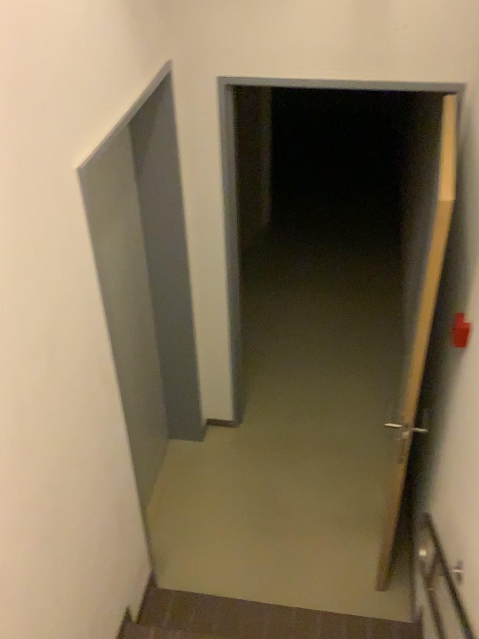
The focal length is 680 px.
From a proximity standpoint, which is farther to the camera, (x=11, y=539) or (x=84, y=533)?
(x=84, y=533)

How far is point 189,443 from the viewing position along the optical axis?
3.89 meters

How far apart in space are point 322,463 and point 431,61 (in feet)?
7.08

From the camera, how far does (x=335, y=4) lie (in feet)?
8.45

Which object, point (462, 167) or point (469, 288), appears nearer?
point (469, 288)

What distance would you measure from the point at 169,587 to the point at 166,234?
5.37 feet

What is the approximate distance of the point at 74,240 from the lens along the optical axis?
193 centimetres

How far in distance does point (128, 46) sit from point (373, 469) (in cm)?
252

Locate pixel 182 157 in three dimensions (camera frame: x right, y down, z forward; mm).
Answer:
(-250, -717, 3022)

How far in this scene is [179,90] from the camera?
9.36 feet

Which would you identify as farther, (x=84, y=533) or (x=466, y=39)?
(x=466, y=39)

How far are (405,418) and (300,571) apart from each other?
113 centimetres

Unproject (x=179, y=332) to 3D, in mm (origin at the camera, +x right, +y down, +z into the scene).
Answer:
(-307, 68, 3499)

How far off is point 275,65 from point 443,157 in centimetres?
87

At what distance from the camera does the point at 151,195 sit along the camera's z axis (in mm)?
3059

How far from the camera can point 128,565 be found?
107 inches

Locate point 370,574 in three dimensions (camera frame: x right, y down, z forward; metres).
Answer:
(0.62, 1.21, 3.19)

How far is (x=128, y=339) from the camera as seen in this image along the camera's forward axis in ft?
10.0

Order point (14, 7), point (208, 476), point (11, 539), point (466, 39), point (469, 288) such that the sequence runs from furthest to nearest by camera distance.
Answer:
1. point (208, 476)
2. point (466, 39)
3. point (469, 288)
4. point (11, 539)
5. point (14, 7)

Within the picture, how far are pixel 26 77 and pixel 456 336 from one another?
171 cm

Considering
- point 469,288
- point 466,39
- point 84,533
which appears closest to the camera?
point 84,533

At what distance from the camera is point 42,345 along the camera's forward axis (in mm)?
1773

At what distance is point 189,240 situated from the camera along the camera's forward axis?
3.22 m
